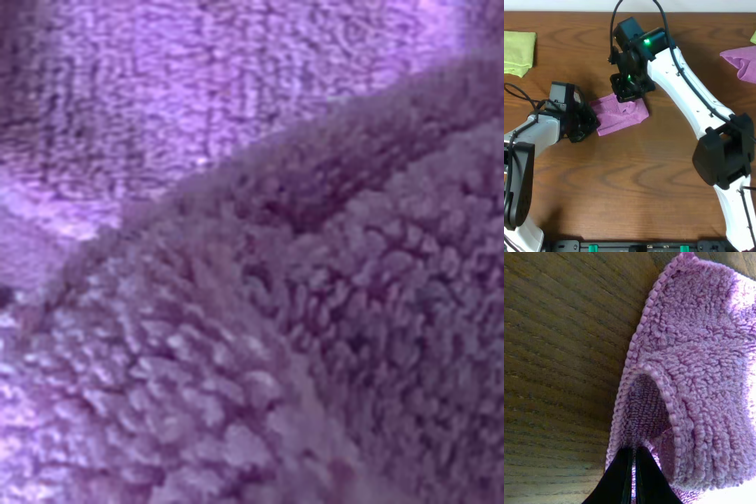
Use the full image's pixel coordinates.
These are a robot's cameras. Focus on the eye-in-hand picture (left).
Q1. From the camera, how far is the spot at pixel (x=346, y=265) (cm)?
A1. 9.4

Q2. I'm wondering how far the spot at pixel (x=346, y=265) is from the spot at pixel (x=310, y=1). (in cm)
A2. 8.8

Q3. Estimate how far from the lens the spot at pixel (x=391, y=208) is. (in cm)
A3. 9.9

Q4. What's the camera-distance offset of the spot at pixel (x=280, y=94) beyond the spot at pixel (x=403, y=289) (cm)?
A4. 7.7

